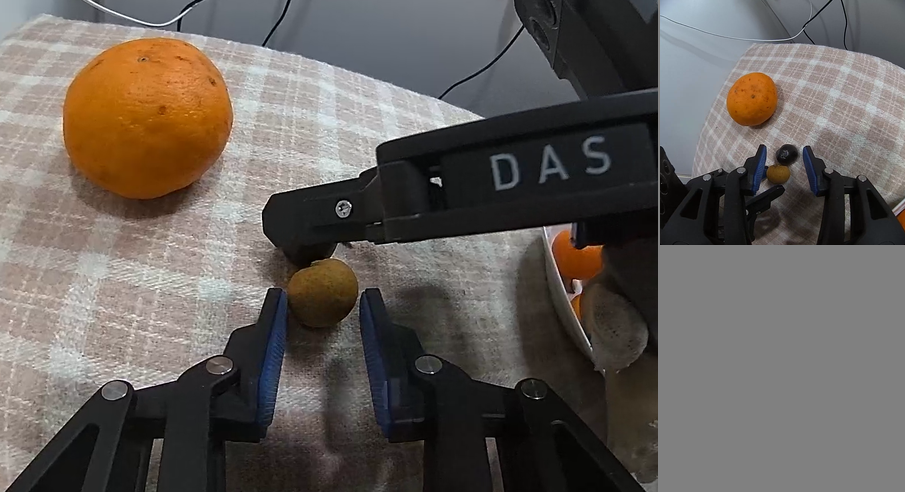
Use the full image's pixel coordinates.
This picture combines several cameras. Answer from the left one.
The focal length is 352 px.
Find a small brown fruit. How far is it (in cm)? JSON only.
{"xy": [323, 292], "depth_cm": 11.8}
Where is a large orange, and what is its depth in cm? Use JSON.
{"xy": [147, 117], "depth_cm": 10.3}
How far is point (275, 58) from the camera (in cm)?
23.3
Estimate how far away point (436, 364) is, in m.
0.08
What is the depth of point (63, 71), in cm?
16.1
